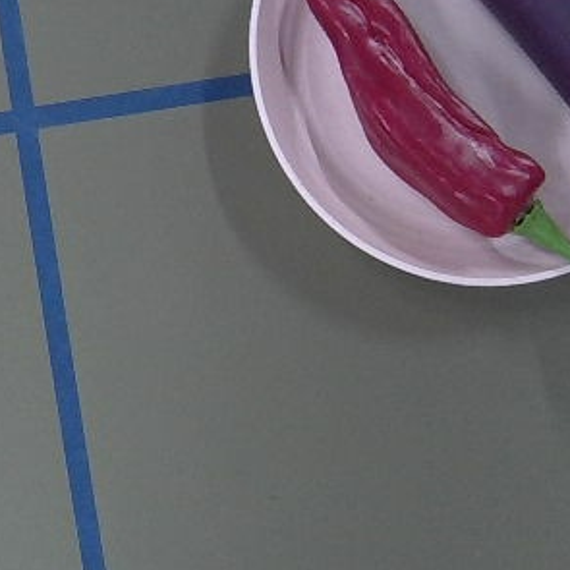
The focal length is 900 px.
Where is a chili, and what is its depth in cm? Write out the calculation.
Location: (416, 99)
Endpoints: (404, 182), (473, 112)
Apparent span = √((473 - 404)² + (182 - 112)²) = 98 px
Actual span ≈ 3.8 cm
Distance = focal length × actual span / apparent span = 900 × 3.8 / 98 = 34.9 cm
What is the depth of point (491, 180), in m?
0.355
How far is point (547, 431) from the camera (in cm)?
40.2
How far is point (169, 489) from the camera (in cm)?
40.4
